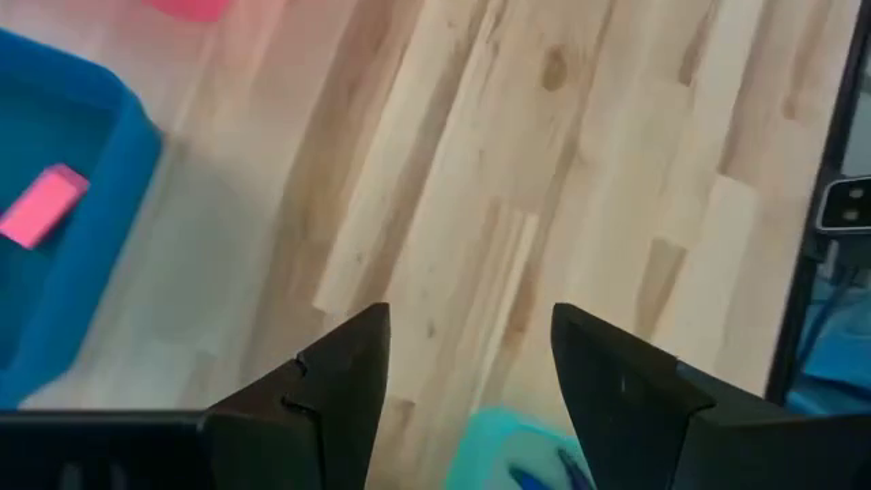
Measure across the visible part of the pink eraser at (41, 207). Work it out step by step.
True size: about 5.0 cm
Opposite edges: (12, 238), (74, 172)
Size in pixels = sqrt((74 - 12)^2 + (238 - 172)^2) = 91 px
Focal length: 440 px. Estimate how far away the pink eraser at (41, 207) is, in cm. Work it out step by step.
Distance from the camera = focal length * true size / size in pixels = 440 * 5.0 / 91 = 24.2 cm
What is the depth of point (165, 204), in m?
0.28
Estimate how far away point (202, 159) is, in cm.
28.4
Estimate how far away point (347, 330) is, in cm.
8.7
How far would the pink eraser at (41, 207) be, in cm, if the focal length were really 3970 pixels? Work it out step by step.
Distance from the camera = focal length * true size / size in pixels = 3970 * 5.0 / 91 = 218.1 cm
